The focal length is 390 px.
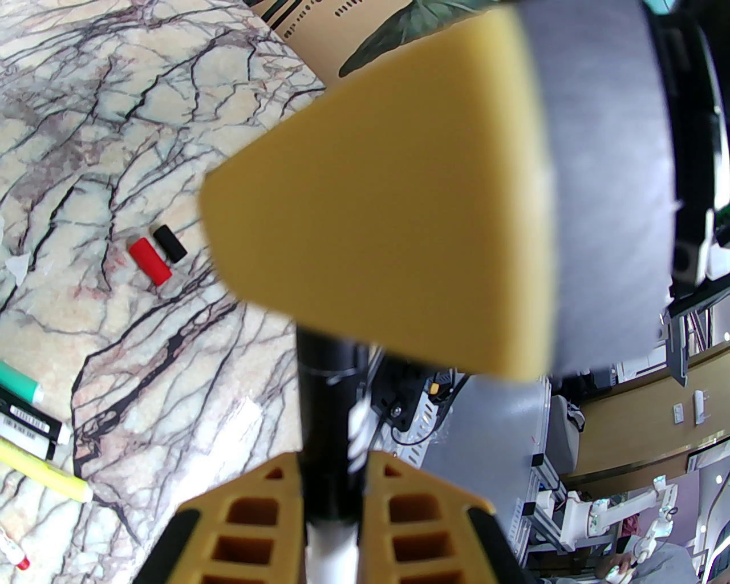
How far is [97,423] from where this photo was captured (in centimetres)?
20.4

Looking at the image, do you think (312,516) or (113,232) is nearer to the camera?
(312,516)

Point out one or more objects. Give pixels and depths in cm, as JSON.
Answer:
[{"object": "white-barrelled marker pen", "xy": [331, 541], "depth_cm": 7.9}]

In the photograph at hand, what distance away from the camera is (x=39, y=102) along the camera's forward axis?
0.226m

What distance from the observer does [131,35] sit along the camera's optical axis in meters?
0.315

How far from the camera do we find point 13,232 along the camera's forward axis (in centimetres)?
19.6

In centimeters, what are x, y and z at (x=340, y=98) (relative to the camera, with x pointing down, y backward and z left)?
(-1.9, -3.6, -0.1)

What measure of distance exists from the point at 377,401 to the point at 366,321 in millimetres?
357

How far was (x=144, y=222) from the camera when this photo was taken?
0.916 ft

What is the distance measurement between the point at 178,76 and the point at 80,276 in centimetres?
25.3

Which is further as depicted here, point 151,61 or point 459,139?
point 151,61

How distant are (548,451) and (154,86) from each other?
3.021 m

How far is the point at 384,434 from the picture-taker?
0.380 m

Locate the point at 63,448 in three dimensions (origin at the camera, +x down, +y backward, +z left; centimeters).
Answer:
(11.0, -17.9, 17.7)

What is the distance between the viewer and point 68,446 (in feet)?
0.599

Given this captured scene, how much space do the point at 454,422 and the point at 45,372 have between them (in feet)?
1.558

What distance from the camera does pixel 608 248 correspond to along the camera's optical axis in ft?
0.103

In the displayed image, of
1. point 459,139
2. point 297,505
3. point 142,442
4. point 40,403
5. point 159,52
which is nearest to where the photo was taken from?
point 459,139
